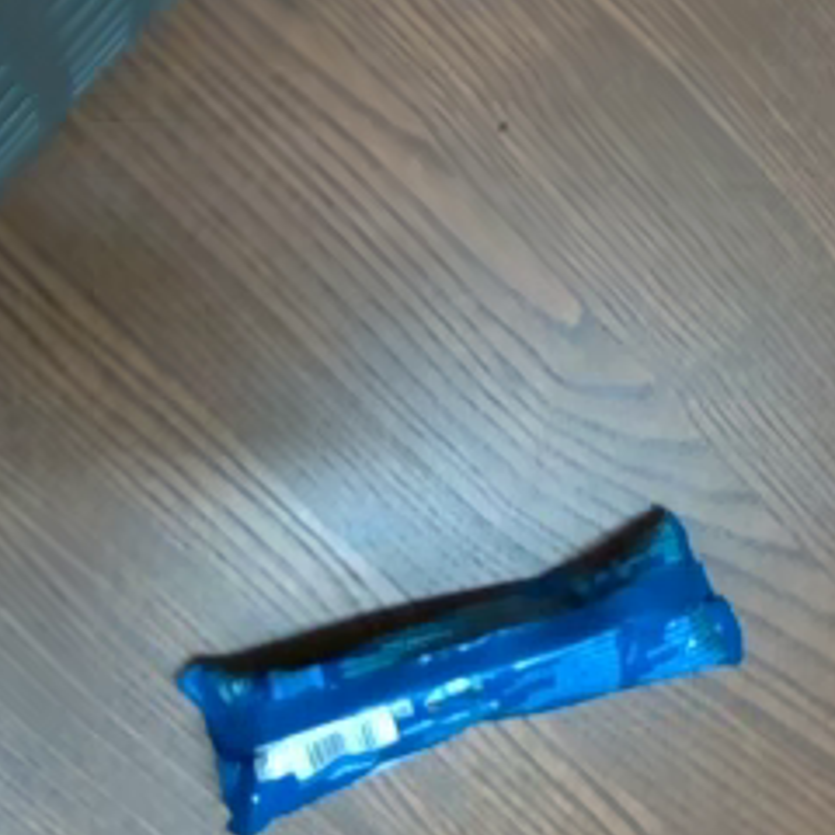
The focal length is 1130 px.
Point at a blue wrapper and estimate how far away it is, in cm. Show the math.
Position in the image: (614, 624)
Edge pixels: (218, 751), (703, 578)
Apparent size = sqrt((703 - 218)**2 + (751 - 578)**2) = 515 px
Actual size ~ 18.0 cm
Distance from the camera = focal length * actual size / apparent size = 1130 * 18.0 / 515 = 39.5 cm
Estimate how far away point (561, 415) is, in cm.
42.3
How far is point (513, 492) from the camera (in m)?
0.421
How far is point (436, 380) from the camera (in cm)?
40.9
